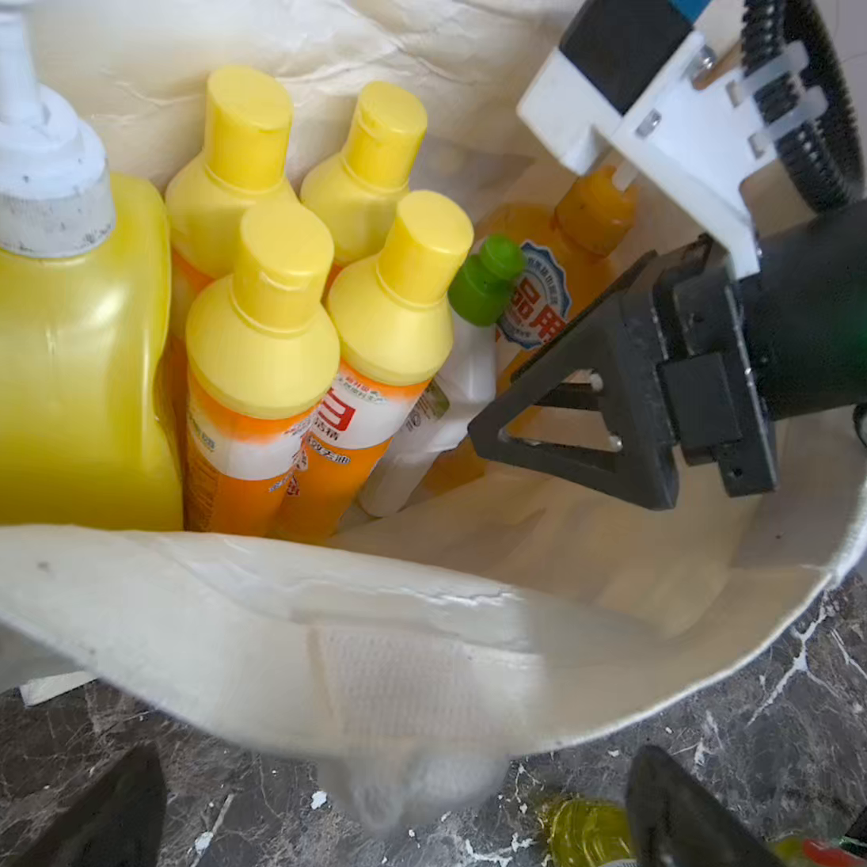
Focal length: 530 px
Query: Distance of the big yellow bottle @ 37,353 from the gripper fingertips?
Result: 5.4 in.
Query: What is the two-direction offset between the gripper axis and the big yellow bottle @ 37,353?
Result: 3.8 in left, 2.0 in up.
